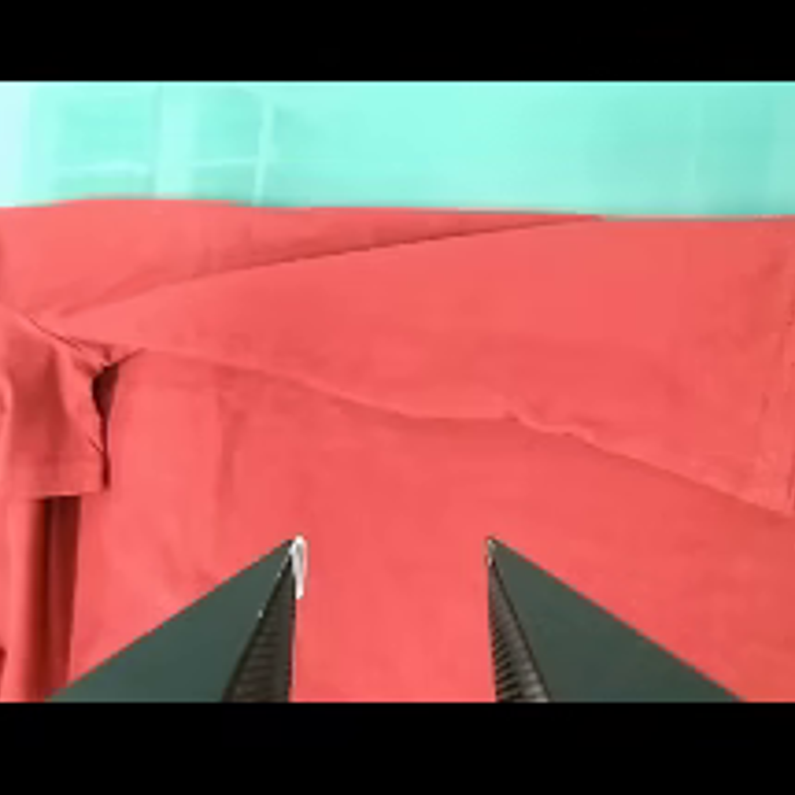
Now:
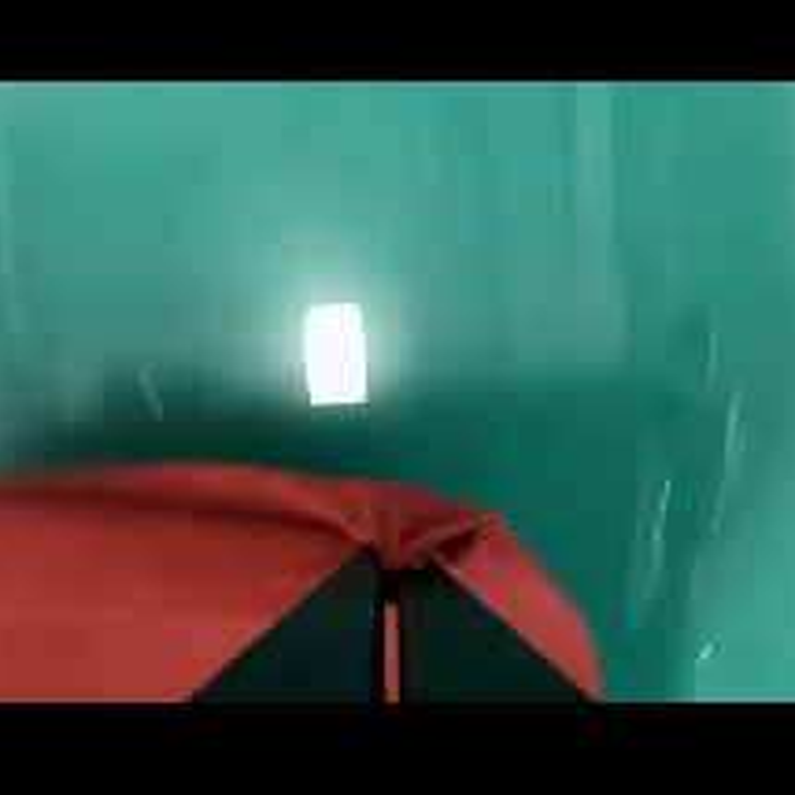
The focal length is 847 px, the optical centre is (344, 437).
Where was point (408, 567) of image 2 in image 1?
on the gripper
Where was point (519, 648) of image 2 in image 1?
on the gripper
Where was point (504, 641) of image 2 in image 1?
on the gripper
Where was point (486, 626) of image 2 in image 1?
on the gripper
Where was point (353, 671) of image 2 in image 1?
on the gripper
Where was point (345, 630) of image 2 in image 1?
on the gripper
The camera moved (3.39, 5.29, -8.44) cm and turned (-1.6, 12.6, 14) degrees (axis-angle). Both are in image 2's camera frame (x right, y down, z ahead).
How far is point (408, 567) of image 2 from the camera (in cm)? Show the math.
Match in image 1: it moves with the camera, so can't triangulate
Depth: about 15.3 cm
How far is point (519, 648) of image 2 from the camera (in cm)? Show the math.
Match in image 1: it moves with the camera, so can't triangulate
Depth: about 11.9 cm
